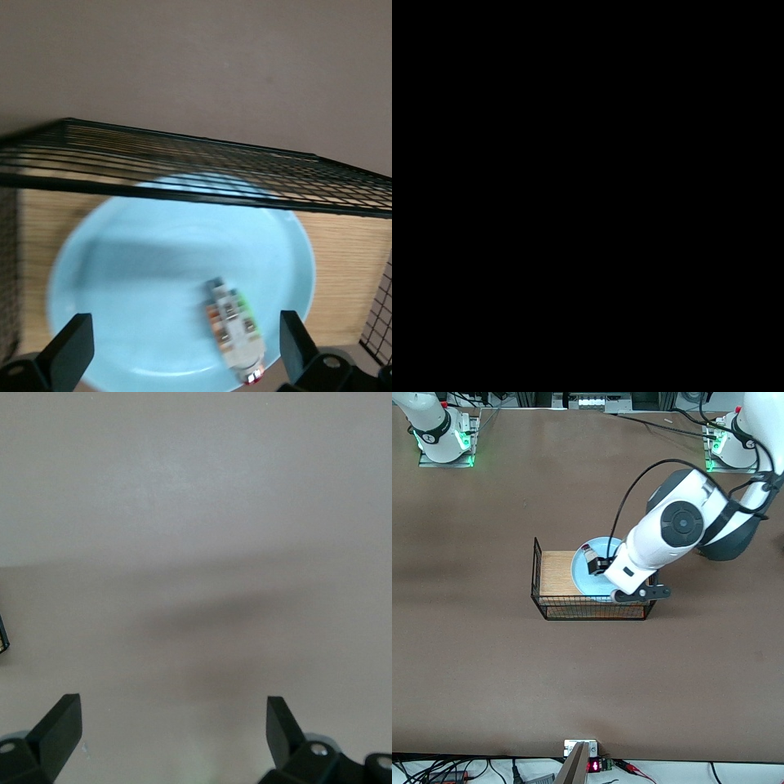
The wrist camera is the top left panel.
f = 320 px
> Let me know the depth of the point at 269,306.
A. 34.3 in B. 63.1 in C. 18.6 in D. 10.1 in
D
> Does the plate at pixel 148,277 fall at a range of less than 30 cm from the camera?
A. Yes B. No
A
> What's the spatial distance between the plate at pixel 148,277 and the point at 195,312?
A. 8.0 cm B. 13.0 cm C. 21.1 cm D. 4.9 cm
D
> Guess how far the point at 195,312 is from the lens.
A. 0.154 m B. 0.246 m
B
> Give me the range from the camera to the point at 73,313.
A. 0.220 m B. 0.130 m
A
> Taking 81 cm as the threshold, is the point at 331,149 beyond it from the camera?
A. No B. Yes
A
